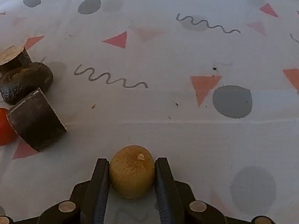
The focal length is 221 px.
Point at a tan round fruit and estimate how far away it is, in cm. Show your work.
Pixel: (132, 171)
Opposite edges: (131, 145), (131, 200)
Size in pixels = 200 - 145 = 55 px
Real size: about 2.9 cm
Depth = focal length * real size / size in pixels = 221 * 2.9 / 55 = 11.7 cm
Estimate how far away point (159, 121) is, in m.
0.14
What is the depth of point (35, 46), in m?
0.22
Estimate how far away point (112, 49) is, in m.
0.20
